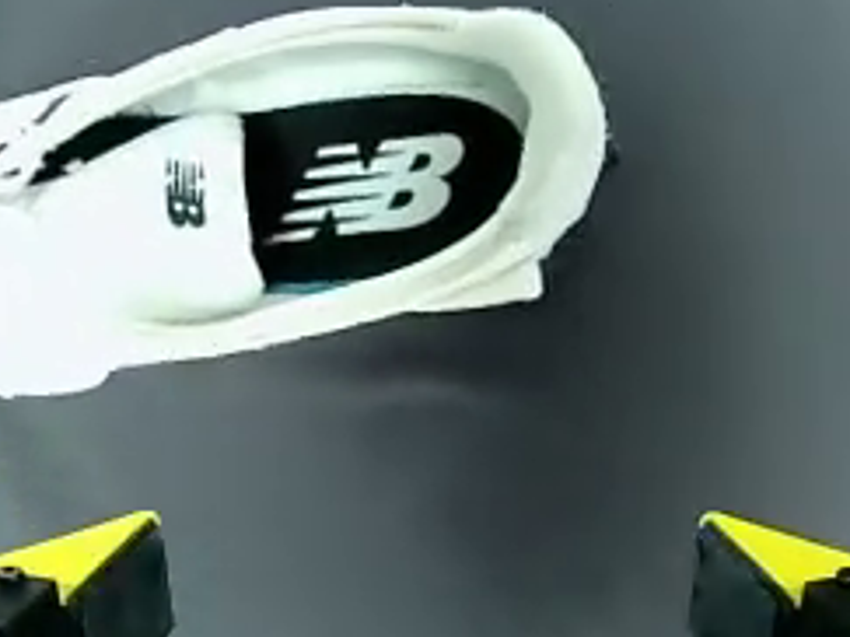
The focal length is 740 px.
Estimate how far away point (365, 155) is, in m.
0.221
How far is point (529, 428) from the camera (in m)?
0.261
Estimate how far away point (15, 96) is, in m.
0.265
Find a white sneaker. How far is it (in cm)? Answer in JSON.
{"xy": [327, 169], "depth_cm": 22.1}
